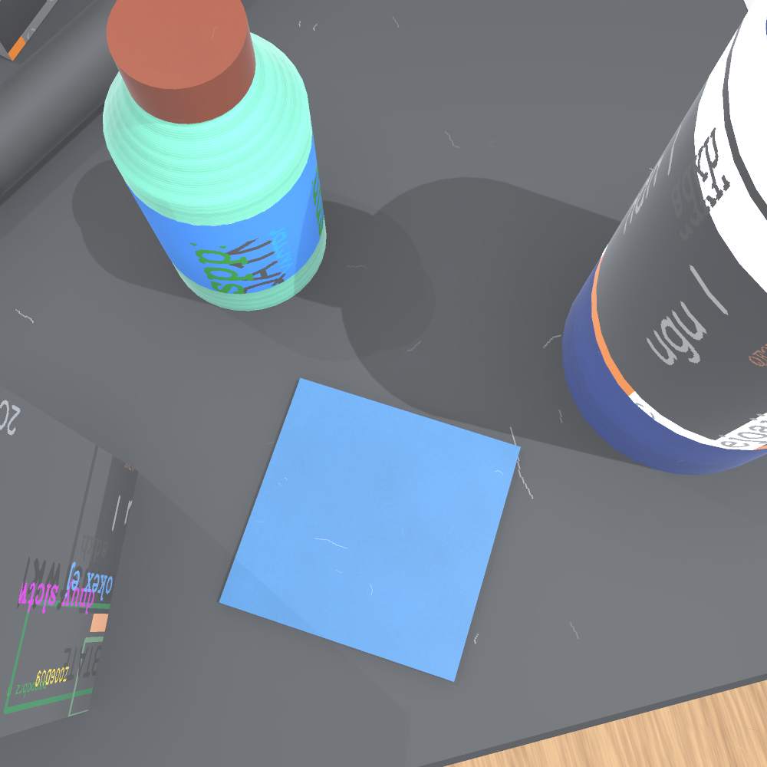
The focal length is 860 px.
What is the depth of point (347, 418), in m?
0.26
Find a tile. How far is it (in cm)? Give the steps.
Pixel: (373, 528)
Edge pixels: (336, 641), (413, 414)
Span in pixels = √((413 - 336)² + (641 - 414)²) = 240 px
True span ≈ 7.0 cm
Distance = focal length · true span / span in pixels = 860 · 7.0 / 240 = 25.1 cm
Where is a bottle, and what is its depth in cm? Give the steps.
Pixel: (215, 149)
Edge pixels: (116, 164), (313, 137)
Span in pixels = √((313 - 116)² + (164 - 137)²) = 199 px
True span ≈ 4.9 cm
Distance = focal length · true span / span in pixels = 860 · 4.9 / 199 = 21.2 cm
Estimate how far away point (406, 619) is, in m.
0.25
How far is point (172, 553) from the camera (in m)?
0.26
